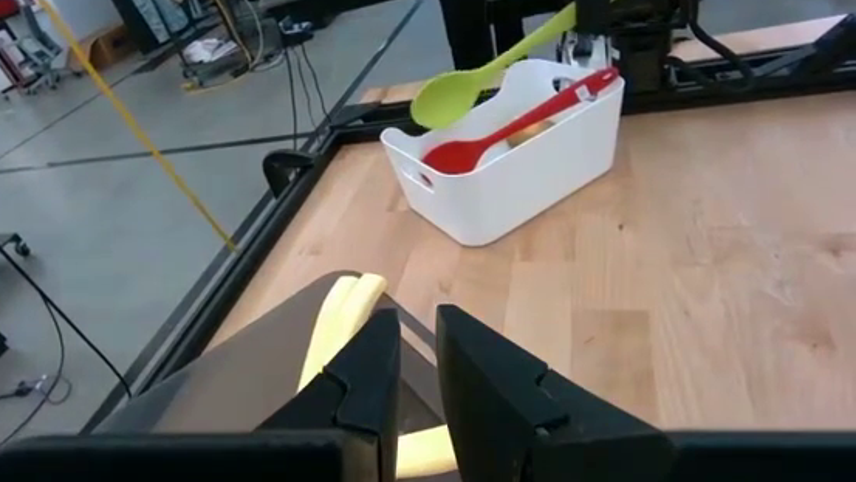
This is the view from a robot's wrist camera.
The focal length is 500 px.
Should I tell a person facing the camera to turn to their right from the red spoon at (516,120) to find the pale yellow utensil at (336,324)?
Yes
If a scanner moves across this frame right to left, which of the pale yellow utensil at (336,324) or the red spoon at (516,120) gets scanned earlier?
The red spoon
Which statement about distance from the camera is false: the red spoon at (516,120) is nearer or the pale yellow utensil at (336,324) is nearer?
The red spoon is nearer
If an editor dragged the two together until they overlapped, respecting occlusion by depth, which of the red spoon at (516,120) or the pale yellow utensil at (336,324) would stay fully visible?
The pale yellow utensil
